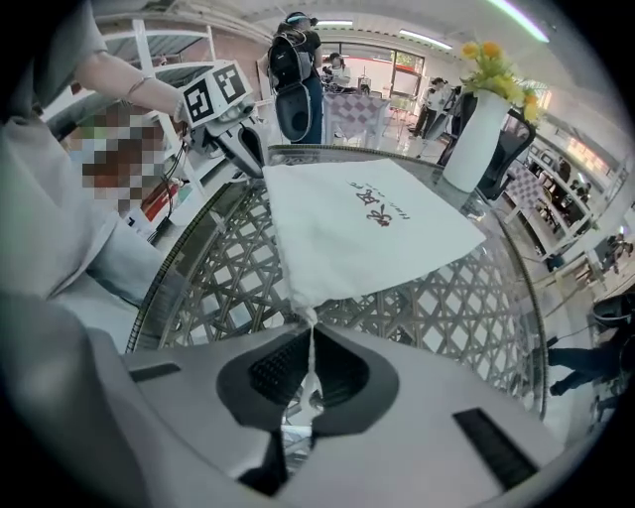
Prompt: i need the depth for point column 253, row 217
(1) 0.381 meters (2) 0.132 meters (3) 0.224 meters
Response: 3

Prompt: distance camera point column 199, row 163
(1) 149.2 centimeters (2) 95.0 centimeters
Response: 1

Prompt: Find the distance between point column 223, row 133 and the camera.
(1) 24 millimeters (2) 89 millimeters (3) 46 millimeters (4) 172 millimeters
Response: 4

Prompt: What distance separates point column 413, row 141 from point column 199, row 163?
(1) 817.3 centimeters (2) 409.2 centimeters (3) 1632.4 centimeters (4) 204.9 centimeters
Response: 2

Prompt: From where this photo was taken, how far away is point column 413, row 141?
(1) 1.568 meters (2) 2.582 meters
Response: 2

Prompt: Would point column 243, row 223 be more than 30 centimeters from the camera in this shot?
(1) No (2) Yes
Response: 1

